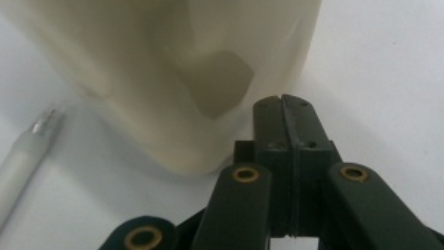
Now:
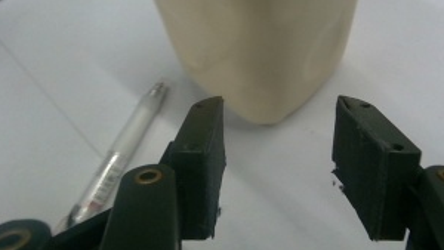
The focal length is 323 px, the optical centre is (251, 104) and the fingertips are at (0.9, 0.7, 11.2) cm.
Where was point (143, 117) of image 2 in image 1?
[19, 168]
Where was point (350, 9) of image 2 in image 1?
[310, 13]
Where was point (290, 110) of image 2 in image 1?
[228, 154]
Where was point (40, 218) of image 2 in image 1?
out of view
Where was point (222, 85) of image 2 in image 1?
[122, 124]
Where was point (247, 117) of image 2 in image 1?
[167, 166]
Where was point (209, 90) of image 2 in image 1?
[114, 125]
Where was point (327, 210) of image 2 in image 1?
out of view
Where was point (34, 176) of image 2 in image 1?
out of view
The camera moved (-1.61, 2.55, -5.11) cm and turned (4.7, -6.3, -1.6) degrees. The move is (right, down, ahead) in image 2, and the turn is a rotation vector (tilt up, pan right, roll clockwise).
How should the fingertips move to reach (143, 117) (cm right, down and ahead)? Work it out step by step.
Match in image 1: (19, 168)
Lens distortion: small
With the camera's turn undone = (19, 168) rotated by (-4.7, 6.3, 1.6) degrees = (64, 185)
Parallax in x = 64 − 143 = -79 px
Pixels from centre = 64 − 251 = -187 px
Depth = (focal length × move right − pixels from centre × move ahead) / parallax = (323 × (-1.61) − (-187) × (-5.11)) / (-79) = (-520.03 − 955.57) / (-79) = -1475.6 / (-79) = 18.7 cm
Right of the camera = (x − centre x) × depth / focal length = (143 − 251) × 18.7 / 323 = -6.3 cm
Down from the camera = (y − centre y) × depth / focal length = (117 − 104) × 18.7 / 323 = 0.8 cm
From the fingertips = (right, down, depth) − fingertips = (-6.3, 0.8, 18.7) − (0.9, 0.7, 11.2) = (-7.2, 0.1, 7.5) cm
Between the fingers? no
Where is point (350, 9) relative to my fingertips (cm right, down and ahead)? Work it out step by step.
Match in image 1: (310, 13)
Lens distortion: small
With the camera's turn undone = (310, 13) rotated by (-4.7, 6.3, 1.6) degrees = (348, 41)
Parallax in y = 41 − 9 = 32 px
Pixels from centre = 41 − 104 = -63 px
Depth = (focal length × move down − pixels from centre × move ahead) / parallax = (323 × 2.55 − (-63) × (-5.11)) / 32 = (823.65 − 321.93) / 32 = 501.72 / 32 = 15.7 cm
Right of the camera = (x − centre x) × depth / focal length = (350 − 251) × 15.7 / 323 = 4.8 cm
Down from the camera = (y − centre y) × depth / focal length = (9 − 104) × 15.7 / 323 = -4.6 cm
From the fingertips = (right, down, depth) − fingertips = (4.8, -4.6, 15.7) − (0.9, 0.7, 11.2) = (3.9, -5.3, 4.5) cm
Between the fingers? no
